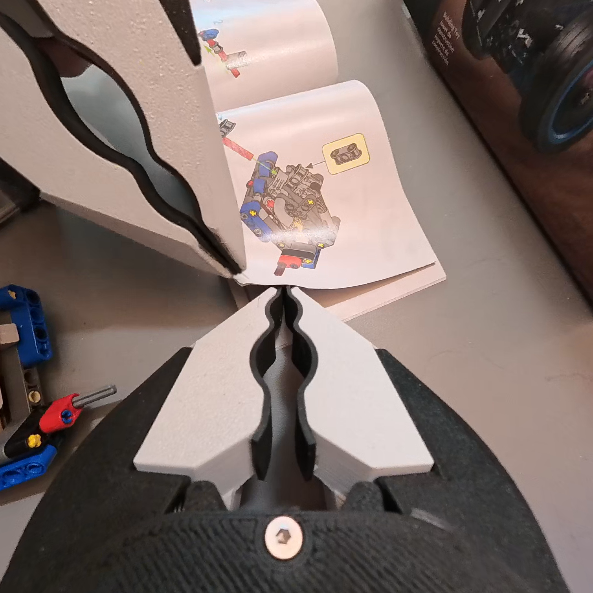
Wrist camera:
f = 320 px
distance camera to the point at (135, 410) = 7.2 centimeters
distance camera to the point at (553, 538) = 12.9 centimeters
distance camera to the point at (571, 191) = 15.7 centimeters
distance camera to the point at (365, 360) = 9.0 centimeters
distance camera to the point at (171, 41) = 8.6 centimeters
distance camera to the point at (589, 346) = 16.0 centimeters
